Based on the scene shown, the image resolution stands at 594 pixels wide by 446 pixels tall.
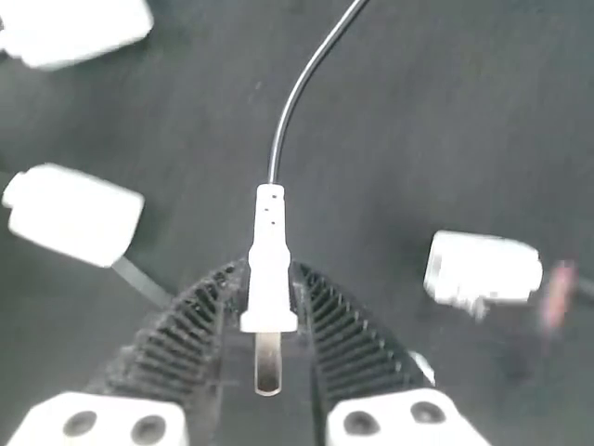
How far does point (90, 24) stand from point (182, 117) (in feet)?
0.162

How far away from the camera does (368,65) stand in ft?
0.621

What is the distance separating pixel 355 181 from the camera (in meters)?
0.205

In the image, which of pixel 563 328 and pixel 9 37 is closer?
pixel 9 37

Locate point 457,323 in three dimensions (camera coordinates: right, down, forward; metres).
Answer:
(0.084, 0.056, 0.232)

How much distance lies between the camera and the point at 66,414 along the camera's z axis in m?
0.073

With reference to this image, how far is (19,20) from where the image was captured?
16.6cm

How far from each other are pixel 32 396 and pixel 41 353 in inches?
1.16

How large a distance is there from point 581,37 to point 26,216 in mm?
270

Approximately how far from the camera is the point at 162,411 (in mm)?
74

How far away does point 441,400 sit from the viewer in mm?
78

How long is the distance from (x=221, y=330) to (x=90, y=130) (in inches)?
5.33

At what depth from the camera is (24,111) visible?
0.606ft

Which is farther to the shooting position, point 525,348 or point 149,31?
point 525,348

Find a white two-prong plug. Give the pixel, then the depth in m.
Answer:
(269,264), 0.124 m

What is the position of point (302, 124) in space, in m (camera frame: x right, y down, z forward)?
(-0.002, -0.046, 0.195)

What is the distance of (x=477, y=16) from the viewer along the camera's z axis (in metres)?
0.185

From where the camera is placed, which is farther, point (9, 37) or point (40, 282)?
point (40, 282)
